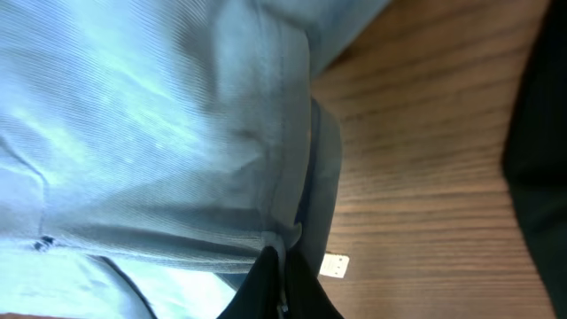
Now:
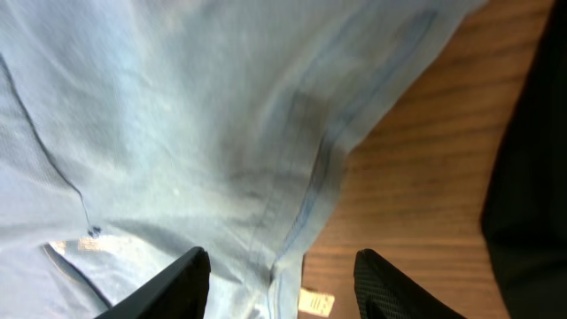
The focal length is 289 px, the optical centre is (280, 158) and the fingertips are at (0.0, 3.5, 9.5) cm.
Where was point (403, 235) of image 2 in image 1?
[417, 185]
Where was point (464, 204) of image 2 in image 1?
[483, 144]
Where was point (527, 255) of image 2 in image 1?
[555, 195]
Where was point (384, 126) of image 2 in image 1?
[389, 63]
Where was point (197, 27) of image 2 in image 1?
out of view
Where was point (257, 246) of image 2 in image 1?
[265, 203]
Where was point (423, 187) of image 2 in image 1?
[436, 129]
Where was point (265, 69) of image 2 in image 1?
out of view
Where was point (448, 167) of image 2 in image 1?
[463, 103]
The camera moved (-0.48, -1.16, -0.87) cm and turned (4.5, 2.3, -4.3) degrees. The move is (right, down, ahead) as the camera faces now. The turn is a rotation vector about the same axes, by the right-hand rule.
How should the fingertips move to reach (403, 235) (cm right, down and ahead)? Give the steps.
Match in image 1: (417, 185)
Lens distortion: small
With the camera's turn undone = (417, 185) rotated by (-4.5, -2.3, 4.3) degrees = (401, 217)
Shift in y = 217 - 235 = -18 px
Pixels from centre = 217 - 158 = 59 px
Depth = (focal length * move down - pixels from centre * move ahead) / shift = (289 * (-1.16) - 59 * (-0.87)) / (-18) = (-335.24 - (-51.33)) / (-18) = -283.91 / (-18) = 15.8 cm
Right of the camera = (x - centre x) * depth / focal length = (403 - 280) * 15.8 / 289 = 6.7 cm
Down from the camera = (y - centre y) * depth / focal length = (235 - 158) * 15.8 / 289 = 4.2 cm
From the fingertips = (right, down, depth) - fingertips = (6.7, 4.2, 15.8) - (0.0, 3.5, 9.5) = (6.7, 0.7, 6.3) cm
Between the fingers? no
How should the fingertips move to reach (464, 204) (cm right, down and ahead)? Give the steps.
Match in image 1: (483, 144)
Lens distortion: small
With the camera's turn undone = (483, 144) rotated by (-4.5, -2.3, 4.3) degrees = (466, 181)
Shift in y = 181 - 204 = -23 px
Pixels from centre = 181 - 158 = 23 px
Depth = (focal length * move down - pixels from centre * move ahead) / shift = (289 * (-1.16) - 23 * (-0.87)) / (-23) = (-335.24 - (-20.01)) / (-23) = -315.23 / (-23) = 13.7 cm
Right of the camera = (x - centre x) * depth / focal length = (464 - 280) * 13.7 / 289 = 8.7 cm
Down from the camera = (y - centre y) * depth / focal length = (204 - 158) * 13.7 / 289 = 2.2 cm
From the fingertips = (right, down, depth) - fingertips = (8.7, 2.2, 13.7) - (0.0, 3.5, 9.5) = (8.7, -1.3, 4.2) cm
Between the fingers? no
